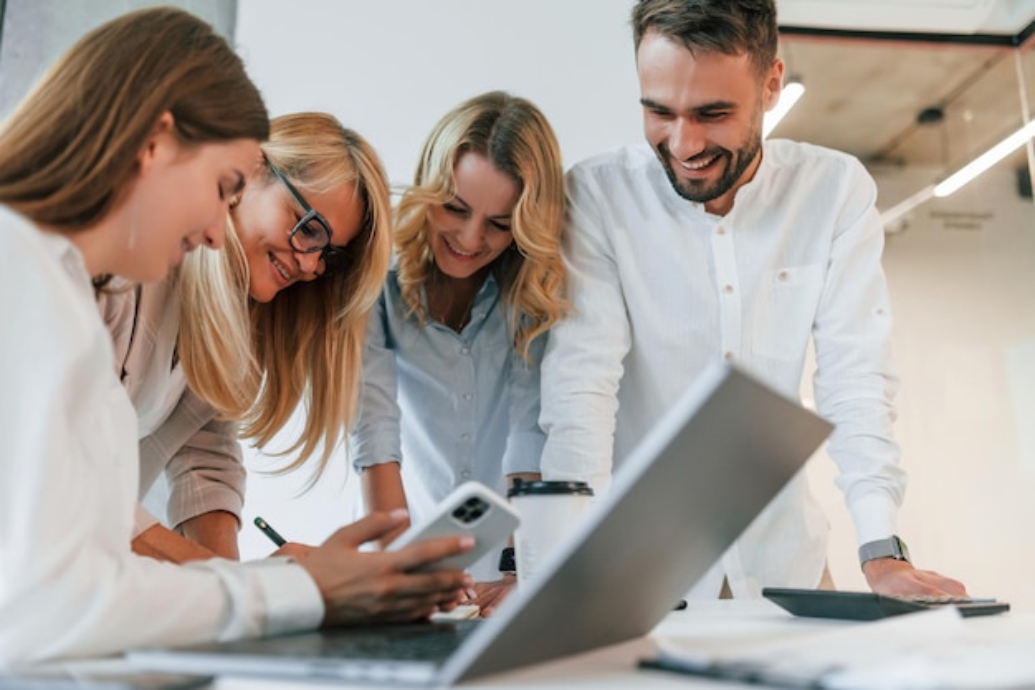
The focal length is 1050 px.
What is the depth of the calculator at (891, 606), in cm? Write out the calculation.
Edge pixels: (763, 597), (1008, 611)
Real size ~ 24.4 cm
Apparent size = sqrt((1008 - 763)**2 + (611 - 597)**2) = 245 px
Depth = focal length * real size / apparent size = 1050 * 24.4 / 245 = 104.6 cm
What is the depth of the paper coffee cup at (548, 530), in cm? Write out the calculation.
Edge pixels: (521, 479), (521, 587)
Real size ~ 10.8 cm
Apparent size = 587 - 479 = 108 px
Depth = focal length * real size / apparent size = 1050 * 10.8 / 108 = 105.0 cm
